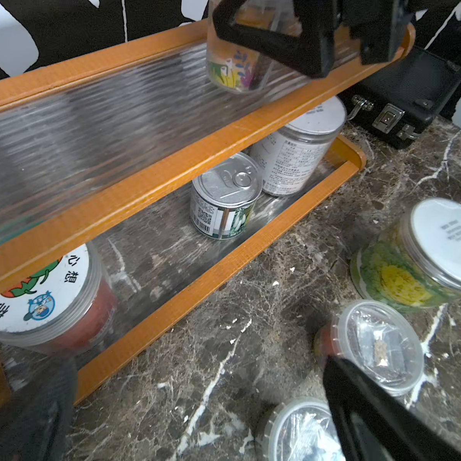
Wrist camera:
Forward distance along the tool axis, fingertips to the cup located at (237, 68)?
15.2 centimetres
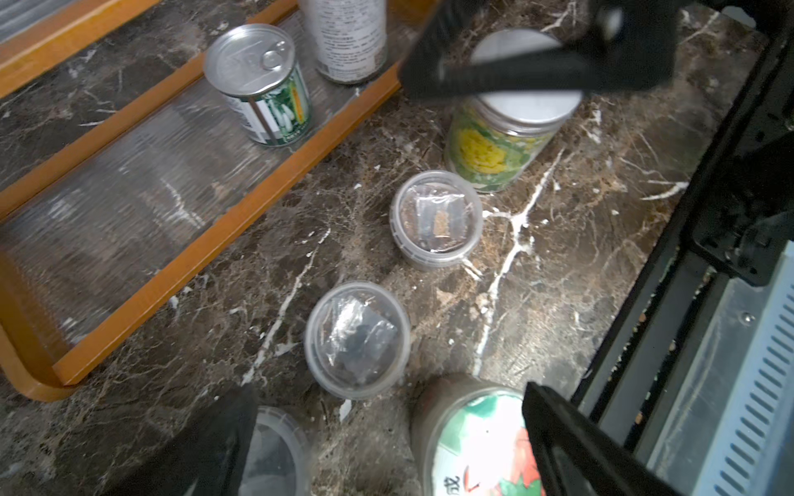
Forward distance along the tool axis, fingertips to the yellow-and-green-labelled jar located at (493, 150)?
16.7 centimetres
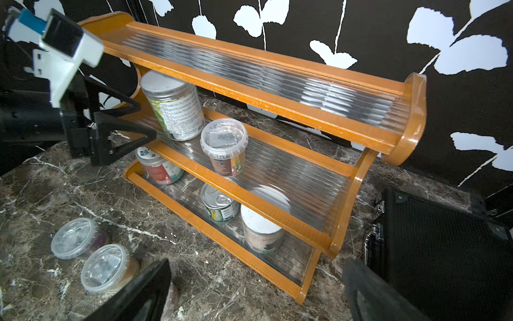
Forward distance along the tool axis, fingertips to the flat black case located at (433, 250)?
15.6 centimetres
